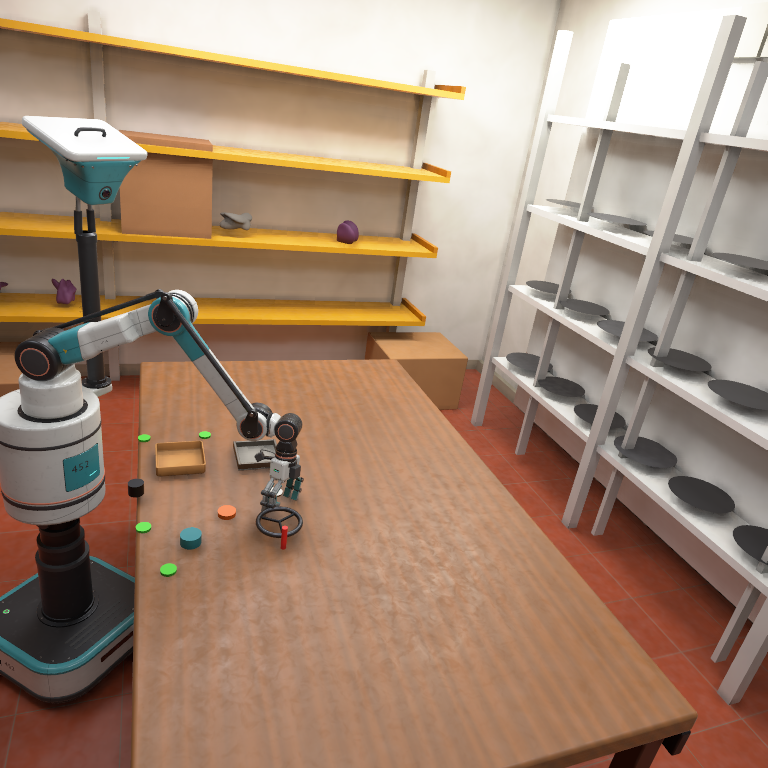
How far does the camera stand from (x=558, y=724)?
4.255 feet

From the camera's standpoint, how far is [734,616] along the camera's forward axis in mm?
2436

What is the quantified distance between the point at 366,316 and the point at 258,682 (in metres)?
3.215

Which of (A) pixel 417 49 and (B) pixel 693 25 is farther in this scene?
(A) pixel 417 49

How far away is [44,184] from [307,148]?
160.5cm

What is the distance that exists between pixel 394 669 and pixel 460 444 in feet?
3.577

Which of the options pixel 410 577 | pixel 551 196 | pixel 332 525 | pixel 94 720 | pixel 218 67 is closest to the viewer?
pixel 410 577

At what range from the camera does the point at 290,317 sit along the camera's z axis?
13.349ft

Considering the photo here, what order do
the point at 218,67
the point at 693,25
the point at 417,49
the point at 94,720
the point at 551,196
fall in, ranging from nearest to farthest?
the point at 94,720 < the point at 693,25 < the point at 218,67 < the point at 417,49 < the point at 551,196

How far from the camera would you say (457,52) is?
4.031m

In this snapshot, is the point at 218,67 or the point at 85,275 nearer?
the point at 85,275

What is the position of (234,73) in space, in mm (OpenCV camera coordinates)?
(-905, -1879, 3658)

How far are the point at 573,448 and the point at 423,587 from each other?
2.384 meters

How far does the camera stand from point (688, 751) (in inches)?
86.43

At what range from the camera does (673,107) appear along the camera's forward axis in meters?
2.965

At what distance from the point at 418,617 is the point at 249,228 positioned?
114.57 inches

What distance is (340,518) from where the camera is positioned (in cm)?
182.9

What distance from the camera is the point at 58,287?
3631 millimetres

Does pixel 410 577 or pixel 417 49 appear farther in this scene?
pixel 417 49

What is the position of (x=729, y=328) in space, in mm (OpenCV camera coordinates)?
(1547, -249, 2706)

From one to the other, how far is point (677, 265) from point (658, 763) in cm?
193.5

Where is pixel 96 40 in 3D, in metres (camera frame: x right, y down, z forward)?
(-1.441, -1.721, 3.029)

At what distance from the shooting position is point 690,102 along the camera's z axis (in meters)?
2.871
